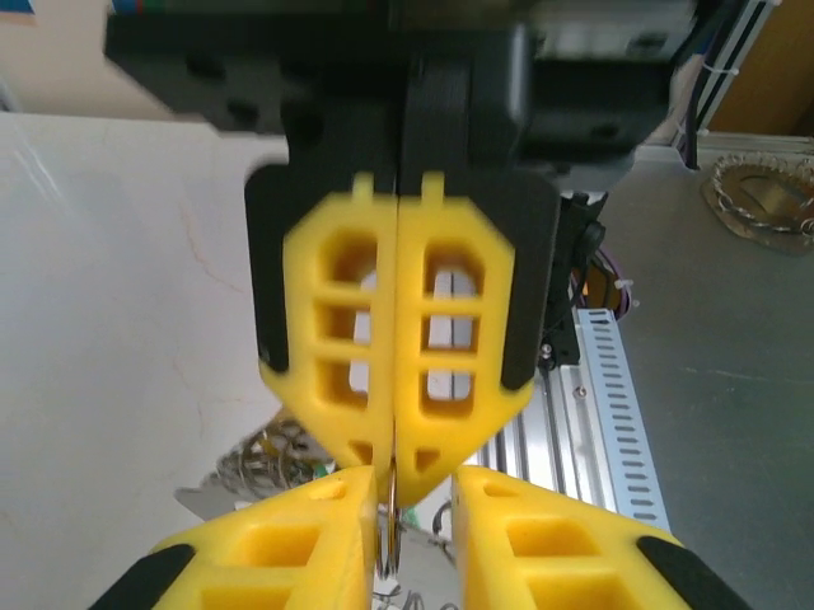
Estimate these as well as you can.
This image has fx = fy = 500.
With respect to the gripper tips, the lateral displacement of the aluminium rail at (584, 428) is 15cm to the right.
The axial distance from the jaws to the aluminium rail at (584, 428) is 29cm.
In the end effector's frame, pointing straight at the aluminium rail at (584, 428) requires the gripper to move down.
